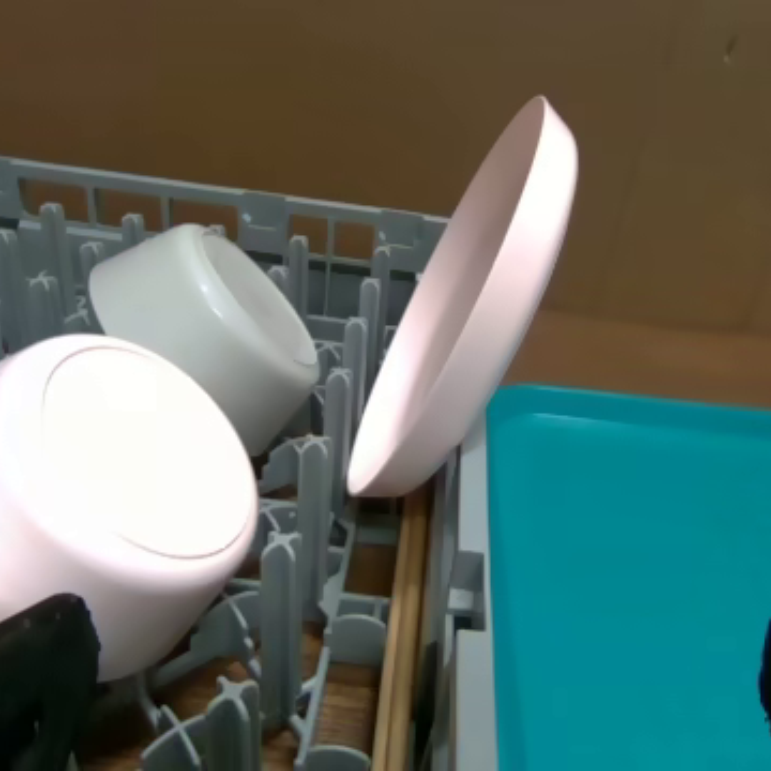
how far left or right do the fingers have to go to be in line with the white cup at pixel (185, 298)
A rough figure will do. Best guess: 10 centimetres to the left.
Where along the depth axis is the white cup at pixel (185, 298), counting from the camera? A rough figure will do. 29 centimetres, roughly.
